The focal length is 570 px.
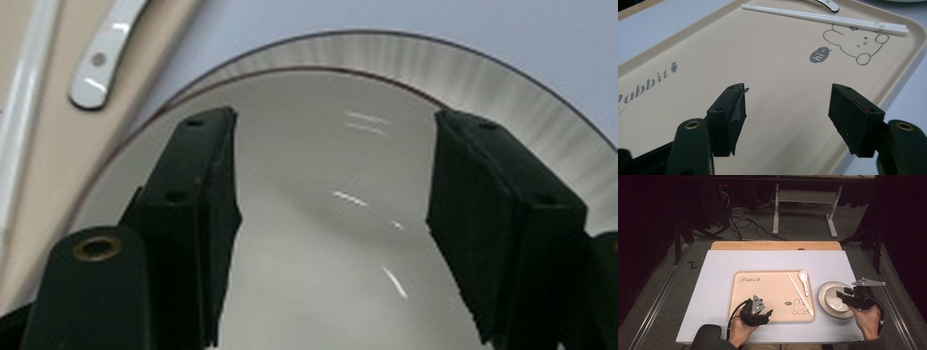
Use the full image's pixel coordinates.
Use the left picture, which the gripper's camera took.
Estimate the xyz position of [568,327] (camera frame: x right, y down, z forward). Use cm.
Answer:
(3.4, 2.0, 7.8)

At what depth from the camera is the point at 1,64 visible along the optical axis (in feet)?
0.783

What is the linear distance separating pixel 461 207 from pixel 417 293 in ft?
0.336

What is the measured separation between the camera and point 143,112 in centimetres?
23.3

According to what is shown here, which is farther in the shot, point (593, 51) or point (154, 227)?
point (593, 51)

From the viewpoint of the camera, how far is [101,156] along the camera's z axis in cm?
22.3

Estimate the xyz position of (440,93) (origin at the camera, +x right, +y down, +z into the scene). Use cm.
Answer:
(4.9, -3.1, 21.5)

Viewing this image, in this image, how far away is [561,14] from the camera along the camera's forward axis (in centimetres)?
25.4

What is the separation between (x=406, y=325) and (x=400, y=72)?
90 mm

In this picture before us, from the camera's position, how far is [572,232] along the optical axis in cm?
7.6

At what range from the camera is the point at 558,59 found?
0.803 ft

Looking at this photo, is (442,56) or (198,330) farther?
(442,56)

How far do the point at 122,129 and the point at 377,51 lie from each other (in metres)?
0.106

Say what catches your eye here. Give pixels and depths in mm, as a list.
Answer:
- bowl (335, 343): 193 mm

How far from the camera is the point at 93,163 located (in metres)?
0.221

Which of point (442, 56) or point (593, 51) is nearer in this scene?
point (442, 56)

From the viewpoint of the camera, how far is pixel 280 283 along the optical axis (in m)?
0.194

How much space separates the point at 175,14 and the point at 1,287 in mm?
131
